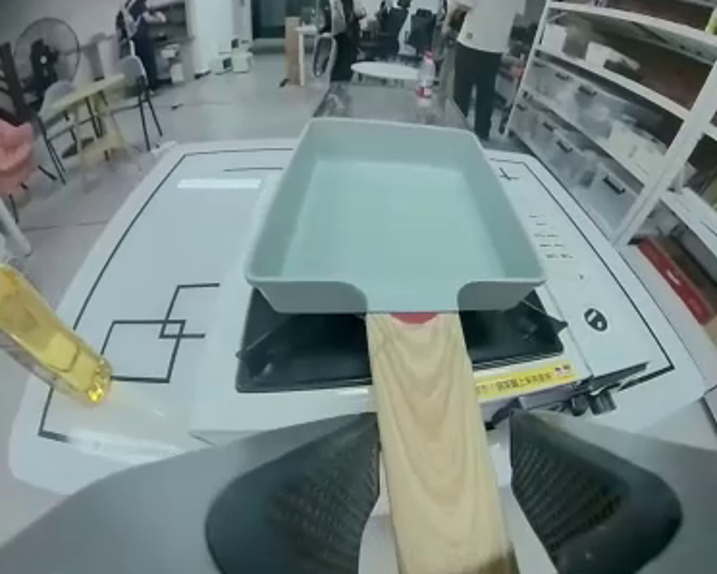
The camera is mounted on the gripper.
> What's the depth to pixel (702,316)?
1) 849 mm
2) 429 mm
1
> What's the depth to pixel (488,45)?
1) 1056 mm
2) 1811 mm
2
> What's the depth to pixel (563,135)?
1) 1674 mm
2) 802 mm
1
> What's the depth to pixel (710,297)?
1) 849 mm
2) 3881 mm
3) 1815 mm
1
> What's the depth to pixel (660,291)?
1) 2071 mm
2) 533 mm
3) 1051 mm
3
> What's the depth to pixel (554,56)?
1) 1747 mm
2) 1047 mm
1
